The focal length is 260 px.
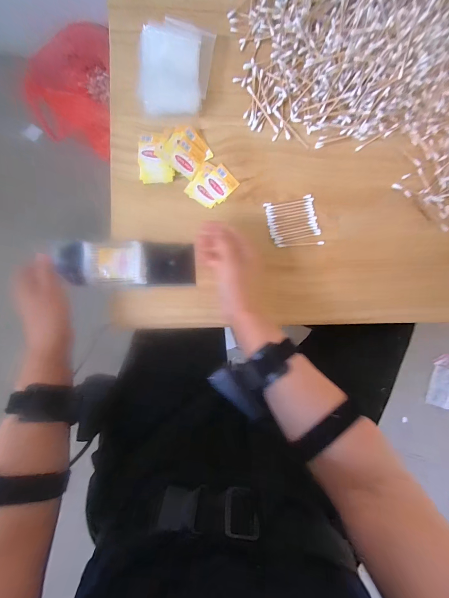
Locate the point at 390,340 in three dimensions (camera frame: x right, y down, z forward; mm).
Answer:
(276, 69, 436)

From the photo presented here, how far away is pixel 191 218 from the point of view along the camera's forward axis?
367 mm

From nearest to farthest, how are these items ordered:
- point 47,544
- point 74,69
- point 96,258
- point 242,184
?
point 47,544
point 96,258
point 242,184
point 74,69

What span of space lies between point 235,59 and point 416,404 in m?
1.484

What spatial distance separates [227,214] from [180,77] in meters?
0.189

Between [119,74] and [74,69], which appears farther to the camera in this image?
[74,69]

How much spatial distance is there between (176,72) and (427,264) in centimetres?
47.3

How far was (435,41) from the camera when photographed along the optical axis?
0.358 m

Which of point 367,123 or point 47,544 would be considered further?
point 367,123

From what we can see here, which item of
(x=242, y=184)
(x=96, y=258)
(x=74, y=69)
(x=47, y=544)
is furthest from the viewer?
(x=74, y=69)

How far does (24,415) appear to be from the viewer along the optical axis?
261 millimetres

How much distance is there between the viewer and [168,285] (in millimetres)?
365

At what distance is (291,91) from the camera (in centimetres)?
37.3

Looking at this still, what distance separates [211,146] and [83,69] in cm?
70.8

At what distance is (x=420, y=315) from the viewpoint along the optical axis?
0.454 metres

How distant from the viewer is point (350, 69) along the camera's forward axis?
0.357 m

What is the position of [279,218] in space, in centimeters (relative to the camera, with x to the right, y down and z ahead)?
(7.9, -11.6, 38.0)

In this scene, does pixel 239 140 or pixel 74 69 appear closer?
pixel 239 140

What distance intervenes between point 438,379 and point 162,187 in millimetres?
1193

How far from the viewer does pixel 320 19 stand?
1.219 feet

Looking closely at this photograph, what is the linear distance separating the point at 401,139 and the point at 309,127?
0.145 meters

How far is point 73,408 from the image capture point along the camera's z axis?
0.969ft

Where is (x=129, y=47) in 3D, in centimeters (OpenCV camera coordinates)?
(-13.0, -34.3, 35.8)
